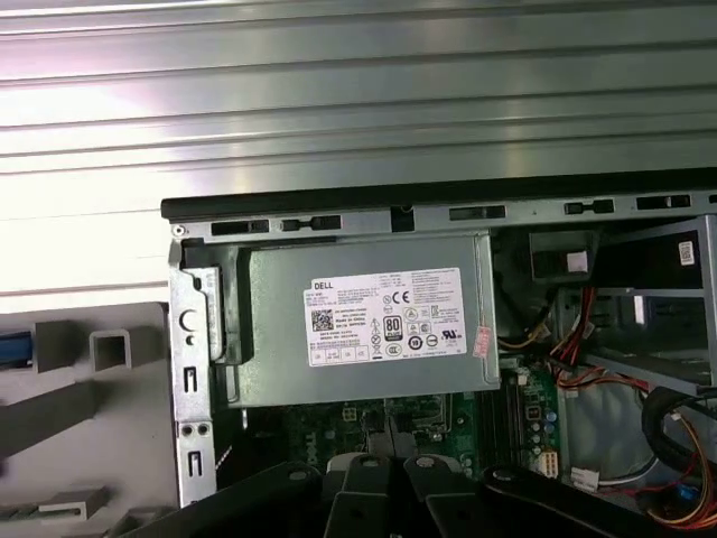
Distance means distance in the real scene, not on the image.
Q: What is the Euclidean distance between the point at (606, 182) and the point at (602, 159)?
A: 20.5 centimeters
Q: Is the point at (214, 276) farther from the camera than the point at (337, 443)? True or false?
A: False
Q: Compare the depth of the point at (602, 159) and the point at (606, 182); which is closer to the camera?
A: The point at (606, 182)
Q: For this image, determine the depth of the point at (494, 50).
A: 38.5 centimeters
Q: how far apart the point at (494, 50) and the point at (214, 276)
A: 32.6 centimeters
